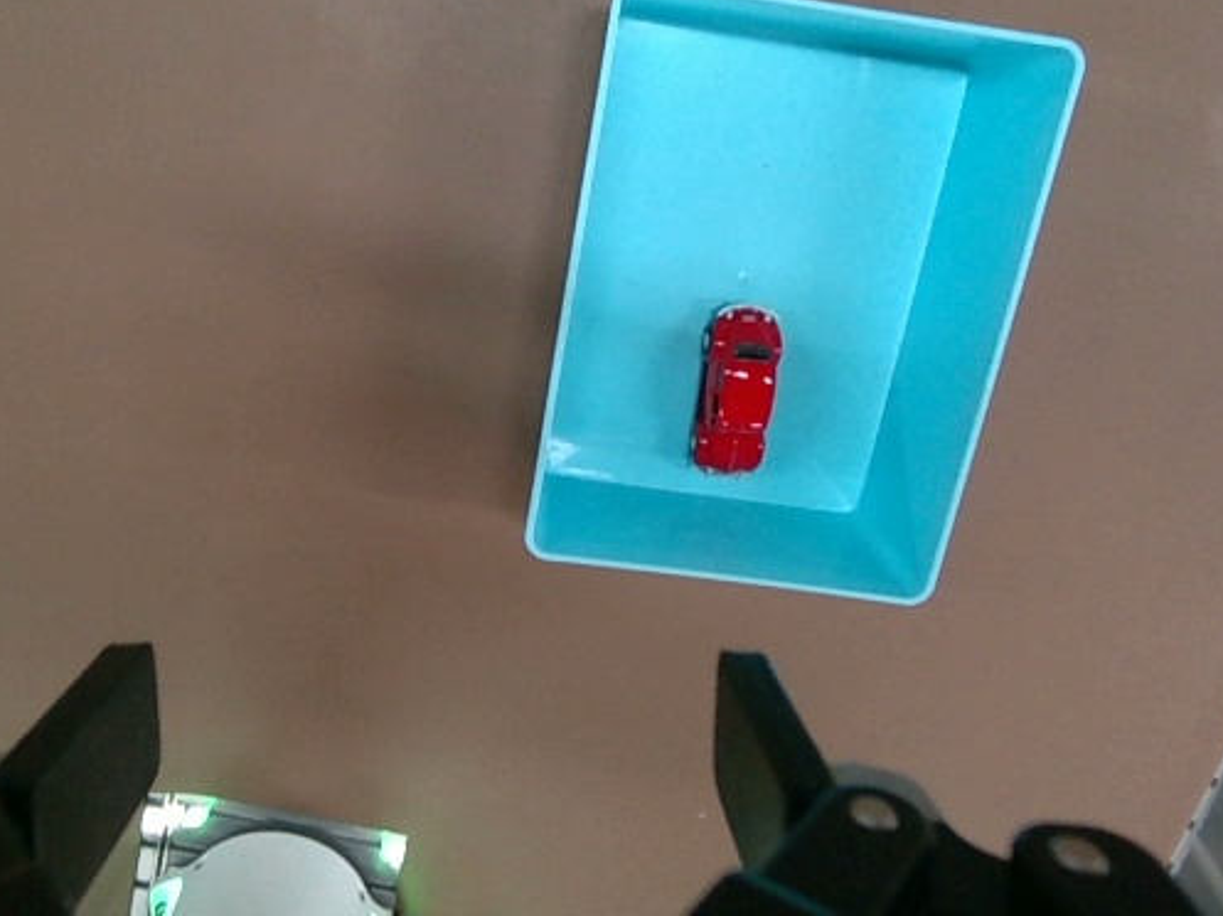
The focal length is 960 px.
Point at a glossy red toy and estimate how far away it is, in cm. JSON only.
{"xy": [744, 336], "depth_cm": 58.0}
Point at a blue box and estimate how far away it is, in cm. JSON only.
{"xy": [837, 166], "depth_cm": 58.4}
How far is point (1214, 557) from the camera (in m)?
0.652
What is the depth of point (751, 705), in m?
0.128
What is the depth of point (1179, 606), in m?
0.662
